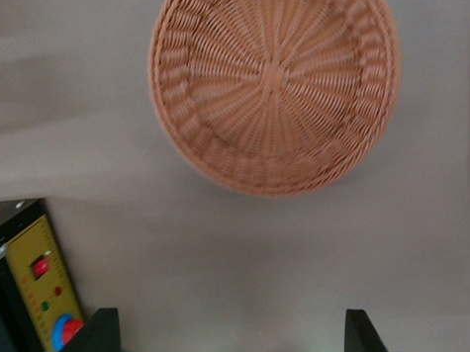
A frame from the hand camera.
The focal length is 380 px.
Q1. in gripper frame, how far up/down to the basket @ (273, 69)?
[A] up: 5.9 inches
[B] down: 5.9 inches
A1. [A] up: 5.9 inches

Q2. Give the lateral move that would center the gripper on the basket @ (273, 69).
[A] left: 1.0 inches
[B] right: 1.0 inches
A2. [B] right: 1.0 inches

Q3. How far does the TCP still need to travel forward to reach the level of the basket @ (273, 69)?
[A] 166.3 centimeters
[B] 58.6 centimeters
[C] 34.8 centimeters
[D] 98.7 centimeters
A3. [C] 34.8 centimeters

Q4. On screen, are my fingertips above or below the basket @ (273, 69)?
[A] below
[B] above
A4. [A] below

